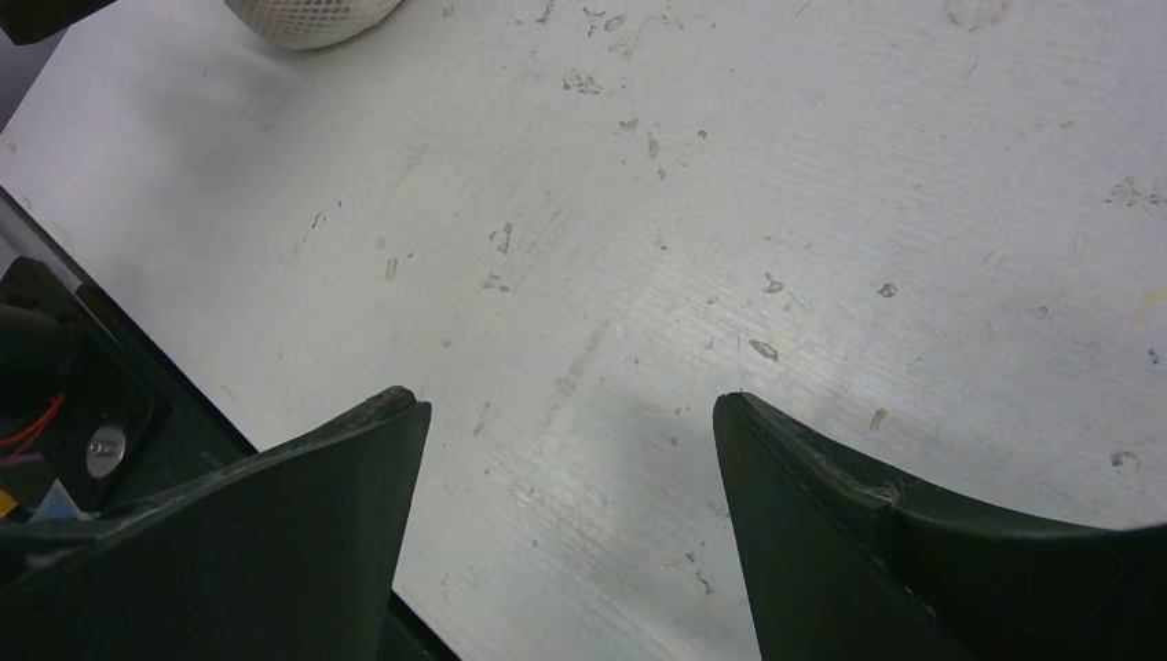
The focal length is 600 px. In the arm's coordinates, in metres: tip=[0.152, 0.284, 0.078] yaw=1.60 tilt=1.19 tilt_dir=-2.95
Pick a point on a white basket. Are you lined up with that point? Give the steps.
White basket: pixel (306, 30)
Spot straight below the gripper: (649, 434)
Gap right in the picture: about -0.178 m
Gap up in the picture: about 0.223 m
Picture right, in the arm's axes = (cos(yaw), sin(yaw)) = (cos(1.60), sin(1.60)) = (-0.029, 1.000)
Picture up, in the arm's axes = (-sin(yaw), cos(yaw)) = (-1.000, -0.029)
Move = gap right * picture right + gap up * picture up = -0.178 * (-0.029, 1.000) + 0.223 * (-1.000, -0.029) = (-0.218, -0.184) m
Target = tip + move = (0.152, 0.284) + (-0.218, -0.184) = (-0.066, 0.100) m
Length of the move = sqrt((-0.218)^2 + (-0.184)^2) = 0.285 m
Lined up (within 0.02 m)? 0.285 >= 0.02, so no
